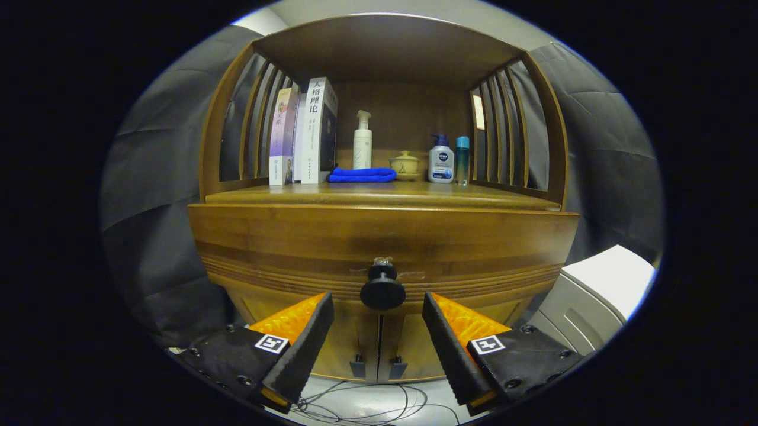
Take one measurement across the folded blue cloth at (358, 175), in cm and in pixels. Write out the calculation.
Actual size: about 13.6 cm
Endpoints: (329, 175), (396, 175)
Size in pixels = 396 - 329 = 67 px
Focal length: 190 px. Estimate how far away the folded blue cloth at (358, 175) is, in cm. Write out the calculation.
Depth = focal length * actual size / size in pixels = 190 * 13.6 / 67 = 38.6 cm
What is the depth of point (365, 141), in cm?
41.5
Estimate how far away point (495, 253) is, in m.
0.185
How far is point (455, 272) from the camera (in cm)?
18.9
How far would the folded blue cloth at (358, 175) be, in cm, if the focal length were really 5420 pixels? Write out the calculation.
Depth = focal length * actual size / size in pixels = 5420 * 13.6 / 67 = 1100.2 cm
